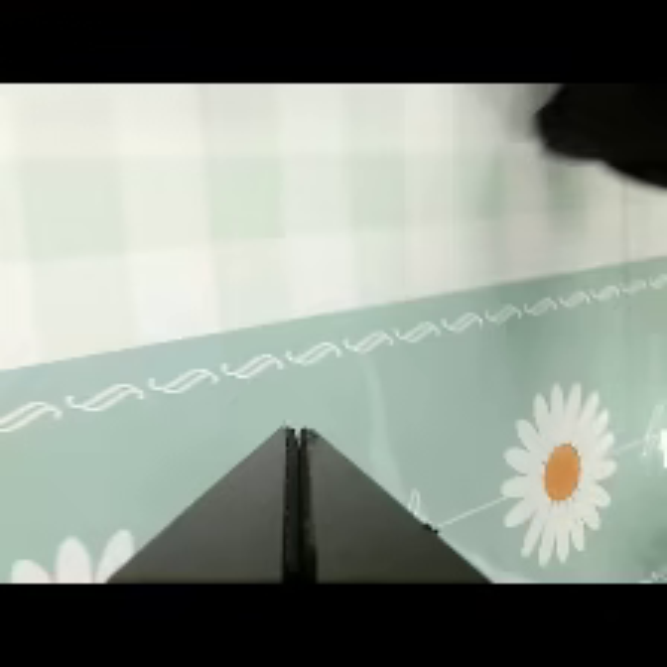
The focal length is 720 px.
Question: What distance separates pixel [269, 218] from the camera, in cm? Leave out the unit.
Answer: 33.2

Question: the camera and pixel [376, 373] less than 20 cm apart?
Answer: no

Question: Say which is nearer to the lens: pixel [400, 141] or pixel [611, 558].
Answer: pixel [400, 141]

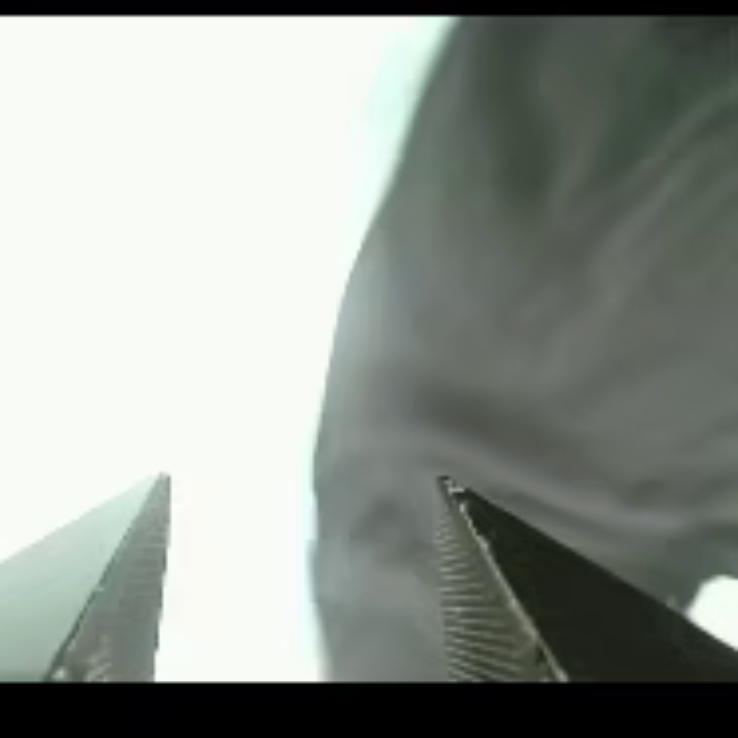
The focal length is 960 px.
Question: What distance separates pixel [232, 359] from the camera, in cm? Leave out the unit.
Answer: 22.9

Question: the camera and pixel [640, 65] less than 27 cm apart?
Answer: yes

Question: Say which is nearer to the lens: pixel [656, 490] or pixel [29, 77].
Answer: pixel [29, 77]

